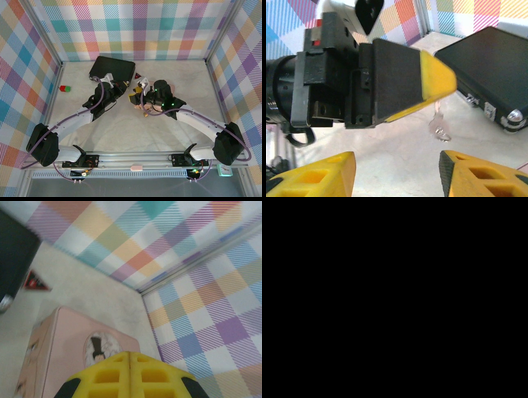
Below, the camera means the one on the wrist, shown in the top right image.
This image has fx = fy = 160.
- Is the gripper more to the left than the black case near (487,65) is? Yes or no?
- yes
- The black case near (487,65) — how far ahead of the fingertips along the approach axis? [centimetres]
- 30.4 centimetres
